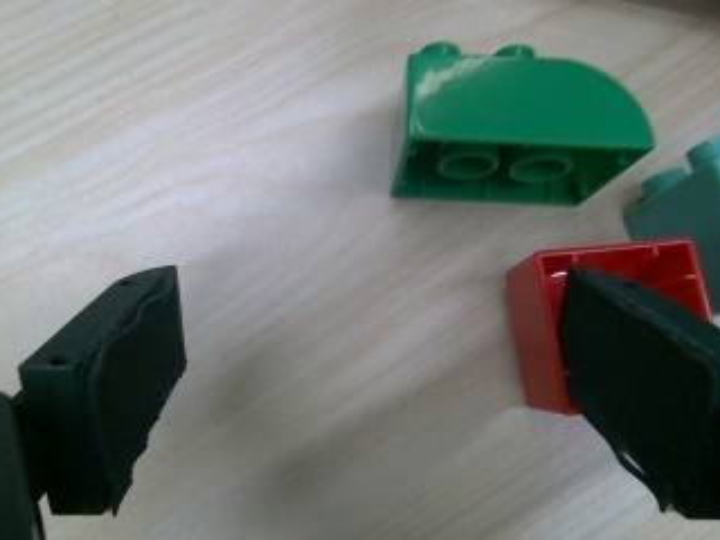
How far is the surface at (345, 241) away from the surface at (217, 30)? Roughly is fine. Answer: 7cm
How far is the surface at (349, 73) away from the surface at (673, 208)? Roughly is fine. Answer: 9cm
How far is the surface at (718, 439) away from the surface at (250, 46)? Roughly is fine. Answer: 13cm
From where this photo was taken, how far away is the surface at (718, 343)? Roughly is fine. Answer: 7cm
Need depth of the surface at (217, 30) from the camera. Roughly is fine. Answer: 14cm
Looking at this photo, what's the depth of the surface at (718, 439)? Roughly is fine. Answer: 6cm
